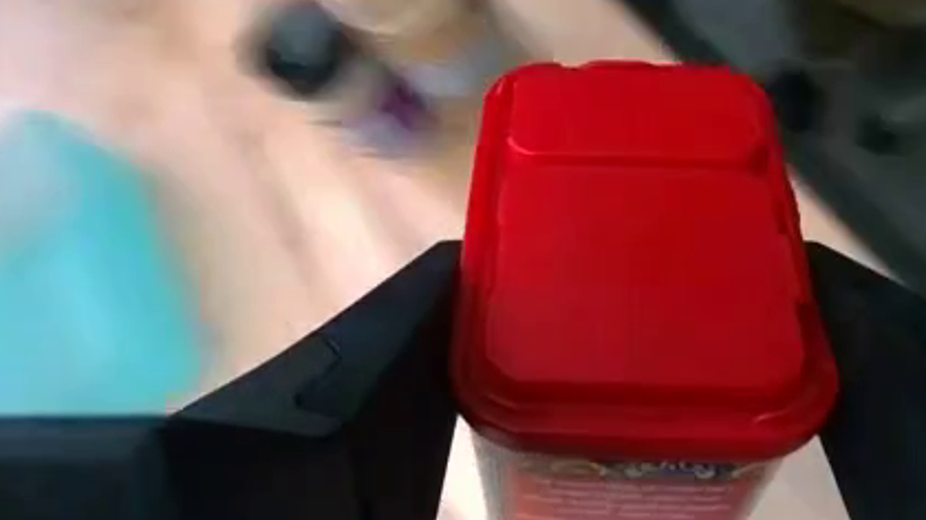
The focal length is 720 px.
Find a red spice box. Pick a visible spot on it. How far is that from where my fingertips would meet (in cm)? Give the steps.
Where the fingertips would meet: pixel (625, 286), depth ≈ 11.0 cm
Red spice box: pixel (644, 366), depth ≈ 7.9 cm
Ahead = object depth - fingertip depth = 7.9 - 11.0 = -3.1 cm
Right of the fingertips ≈ -0.1 cm
Down from the fingertips ≈ 0.4 cm
Total distance = sqrt(ahead^2 + right^2 + down^2) = sqrt((-3.1)^2 + (-0.1)^2 + 0.4^2) = 3.1 cm
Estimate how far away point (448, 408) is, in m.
0.089
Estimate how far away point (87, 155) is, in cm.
45.3
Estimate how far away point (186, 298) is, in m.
0.417
